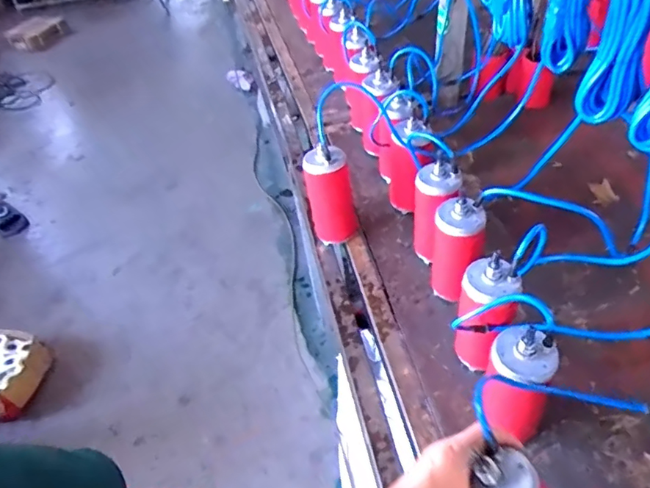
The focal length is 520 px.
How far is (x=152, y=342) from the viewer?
6.111ft

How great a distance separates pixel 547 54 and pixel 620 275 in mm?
391

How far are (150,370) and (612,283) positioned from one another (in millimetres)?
1482

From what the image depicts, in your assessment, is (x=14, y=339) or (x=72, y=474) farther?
(x=14, y=339)

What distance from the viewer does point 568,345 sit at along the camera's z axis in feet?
2.523

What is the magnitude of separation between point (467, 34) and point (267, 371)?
113.1 centimetres

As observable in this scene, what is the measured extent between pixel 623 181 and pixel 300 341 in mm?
1068

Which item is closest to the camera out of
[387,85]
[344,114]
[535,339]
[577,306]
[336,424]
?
[535,339]

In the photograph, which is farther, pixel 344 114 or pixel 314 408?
pixel 314 408

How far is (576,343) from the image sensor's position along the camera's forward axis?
766 mm

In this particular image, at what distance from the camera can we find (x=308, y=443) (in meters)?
1.540

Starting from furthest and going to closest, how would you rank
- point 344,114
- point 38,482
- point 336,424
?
point 336,424 > point 344,114 > point 38,482

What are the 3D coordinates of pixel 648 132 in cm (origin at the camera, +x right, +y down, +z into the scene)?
(38.3, -13.2, 59.2)

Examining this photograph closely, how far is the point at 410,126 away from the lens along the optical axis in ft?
2.993

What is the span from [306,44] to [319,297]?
32.61 inches

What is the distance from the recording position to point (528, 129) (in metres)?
1.079

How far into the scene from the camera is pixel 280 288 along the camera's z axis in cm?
188.9

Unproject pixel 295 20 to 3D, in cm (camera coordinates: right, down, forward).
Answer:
(-8.4, -65.5, 155.1)

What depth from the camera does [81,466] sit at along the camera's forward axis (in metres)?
0.356

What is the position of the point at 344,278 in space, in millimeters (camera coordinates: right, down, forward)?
(36, 61, 914)

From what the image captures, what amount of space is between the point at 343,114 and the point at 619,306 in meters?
0.782

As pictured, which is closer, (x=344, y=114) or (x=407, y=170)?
(x=407, y=170)

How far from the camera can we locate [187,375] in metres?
1.742
